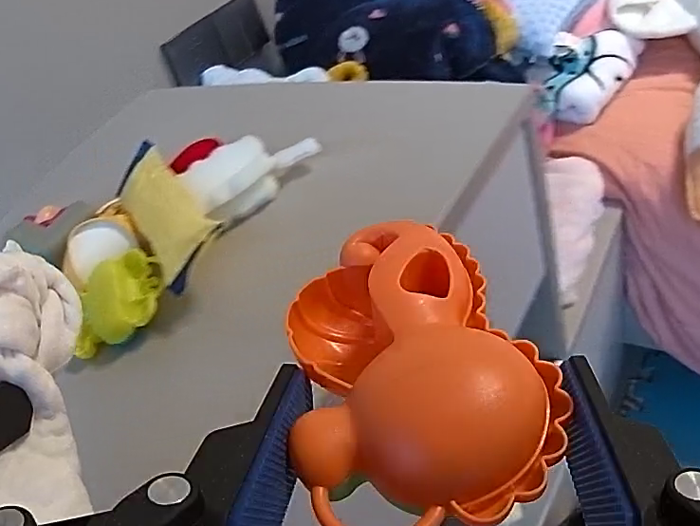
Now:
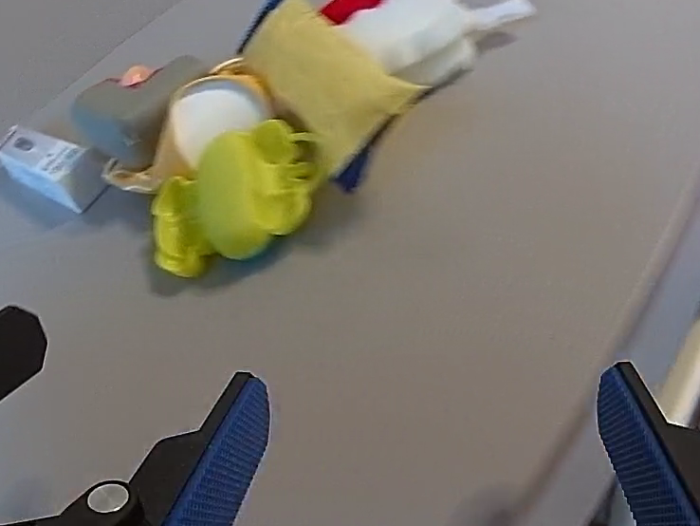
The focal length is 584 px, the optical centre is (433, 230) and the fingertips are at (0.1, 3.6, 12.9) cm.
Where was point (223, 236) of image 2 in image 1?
[104, 330]
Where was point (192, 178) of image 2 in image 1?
[85, 291]
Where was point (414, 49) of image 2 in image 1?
[228, 191]
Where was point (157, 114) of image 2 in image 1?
[61, 247]
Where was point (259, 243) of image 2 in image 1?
[128, 332]
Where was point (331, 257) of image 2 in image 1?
[174, 340]
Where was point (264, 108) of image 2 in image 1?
[130, 239]
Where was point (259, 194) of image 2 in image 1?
[125, 300]
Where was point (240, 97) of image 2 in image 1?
[114, 232]
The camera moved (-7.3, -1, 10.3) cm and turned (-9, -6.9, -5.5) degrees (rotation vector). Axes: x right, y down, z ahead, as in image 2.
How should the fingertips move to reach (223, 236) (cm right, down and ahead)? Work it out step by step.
Same point in image 1: (104, 330)
Lens distortion: too large to triangulate
Estimated depth ≈ 21.1 cm
Right of the camera ≈ -8.0 cm
Down from the camera ≈ 0.3 cm
From the fingertips = (right, down, depth) − fingertips = (-8.0, 0.3, 21.1) − (0.1, 3.6, 12.9) = (-8.1, -3.3, 8.2) cm
If I closed now, would that point be between the fingertips? no
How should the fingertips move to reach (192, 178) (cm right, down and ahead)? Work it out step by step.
Same point in image 1: (85, 291)
Lens distortion: too large to triangulate
Estimated depth ≈ 23.5 cm
Right of the camera ≈ -10.4 cm
Down from the camera ≈ -2.2 cm
From the fingertips = (right, down, depth) − fingertips = (-10.4, -2.2, 23.5) − (0.1, 3.6, 12.9) = (-10.5, -5.8, 10.6) cm
If I closed now, would that point be between the fingertips? no
